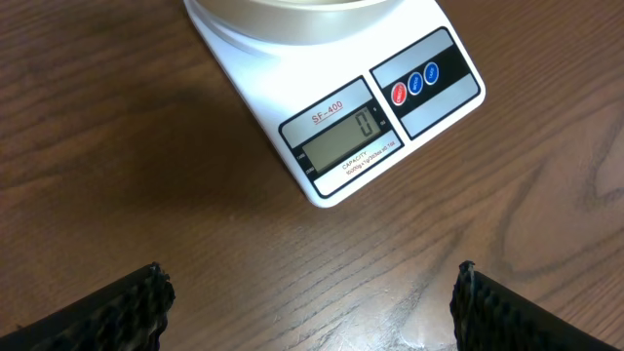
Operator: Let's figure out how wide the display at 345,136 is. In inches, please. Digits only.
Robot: 0.8
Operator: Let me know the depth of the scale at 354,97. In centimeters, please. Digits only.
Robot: 20.7
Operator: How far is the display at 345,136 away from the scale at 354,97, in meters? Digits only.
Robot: 0.026
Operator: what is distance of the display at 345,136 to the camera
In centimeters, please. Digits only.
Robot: 20.5
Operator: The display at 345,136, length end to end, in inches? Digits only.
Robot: 2.0
